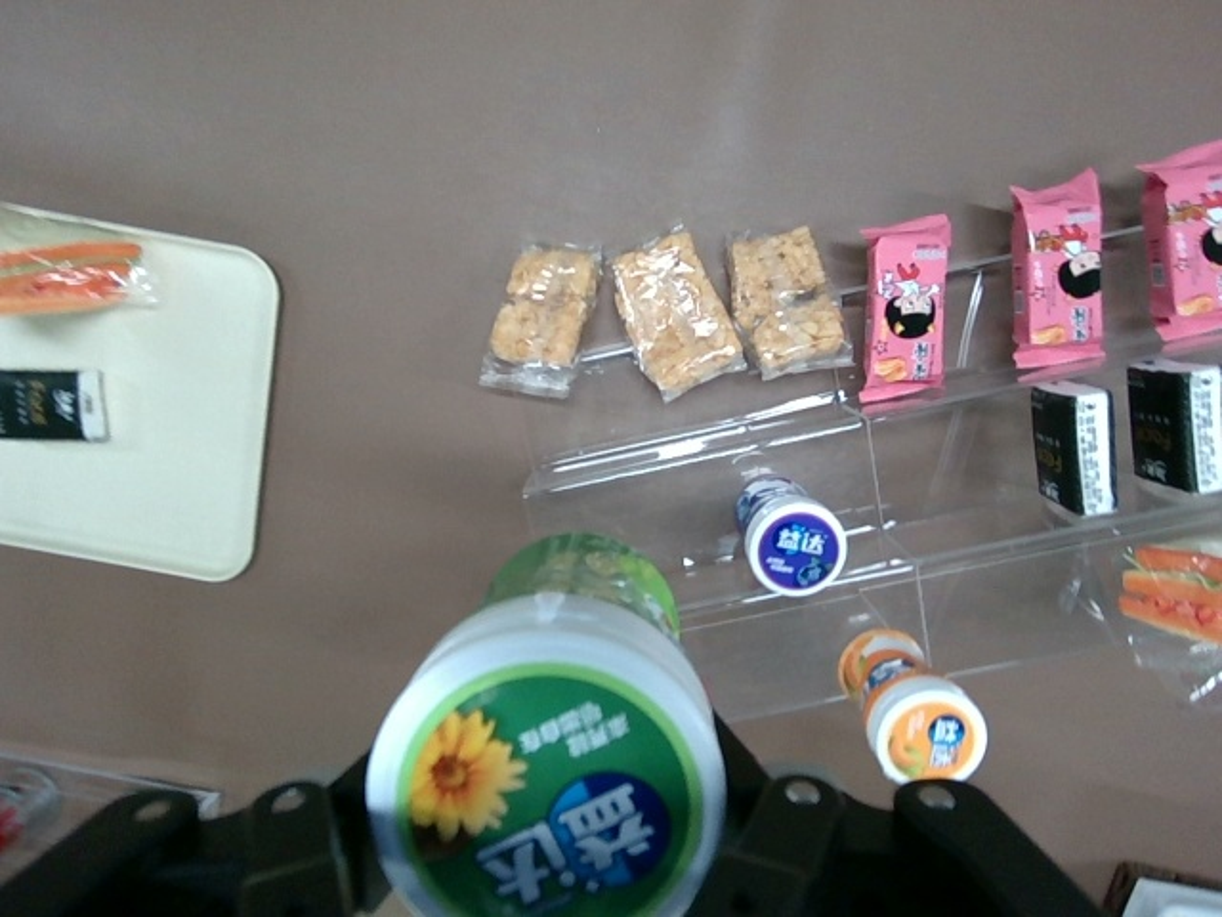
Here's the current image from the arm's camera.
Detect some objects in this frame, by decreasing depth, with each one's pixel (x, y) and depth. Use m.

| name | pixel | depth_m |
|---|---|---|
| white tray | [174, 488] | 0.591 |
| clear plastic display rack | [955, 547] | 0.581 |
| packaged sandwich | [547, 308] | 0.526 |
| packaged sandwich | [682, 335] | 0.521 |
| packaged sandwich | [785, 308] | 0.515 |
| packaged sandwich | [50, 264] | 0.506 |
| pink snack packet | [907, 262] | 0.485 |
| pink snack packet | [1056, 232] | 0.482 |
| pink snack packet | [1182, 191] | 0.479 |
| black small box | [1175, 409] | 0.432 |
| black small box | [1072, 421] | 0.430 |
| packaged sandwich | [1175, 587] | 0.405 |
| orange white-capped bottle | [919, 725] | 0.359 |

